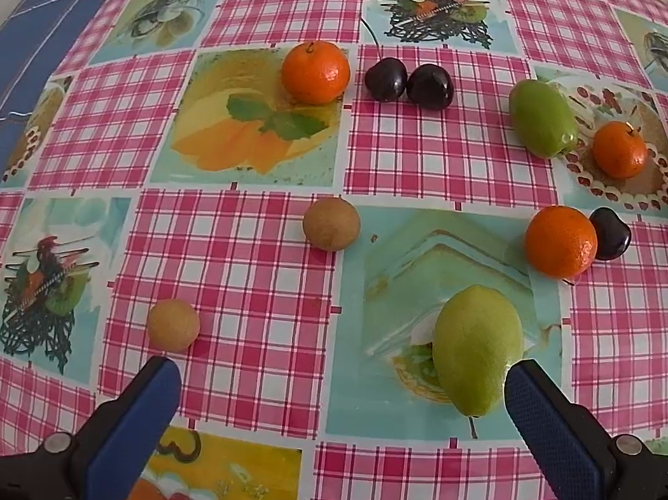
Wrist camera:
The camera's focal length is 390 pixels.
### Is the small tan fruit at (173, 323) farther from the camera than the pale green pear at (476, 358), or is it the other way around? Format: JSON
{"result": "small tan fruit"}

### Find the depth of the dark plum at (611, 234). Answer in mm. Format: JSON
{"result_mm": 167}

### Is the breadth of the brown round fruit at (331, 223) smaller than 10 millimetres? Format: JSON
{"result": false}

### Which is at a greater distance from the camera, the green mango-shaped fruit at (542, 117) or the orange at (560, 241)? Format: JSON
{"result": "green mango-shaped fruit"}

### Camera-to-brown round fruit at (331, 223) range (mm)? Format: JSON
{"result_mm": 178}

